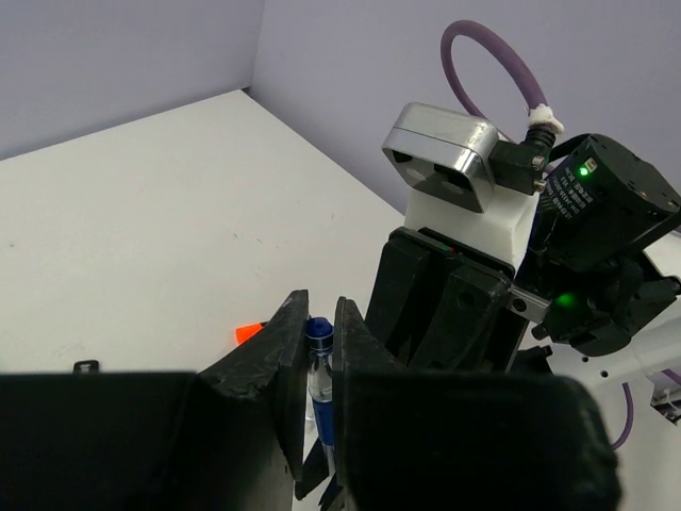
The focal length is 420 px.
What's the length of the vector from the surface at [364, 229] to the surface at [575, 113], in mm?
364
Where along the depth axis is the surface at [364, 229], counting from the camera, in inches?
29.2
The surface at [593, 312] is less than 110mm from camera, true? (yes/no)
no
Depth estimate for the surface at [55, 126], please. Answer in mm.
617
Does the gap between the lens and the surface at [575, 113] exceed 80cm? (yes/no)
no
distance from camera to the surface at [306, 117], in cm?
87.6
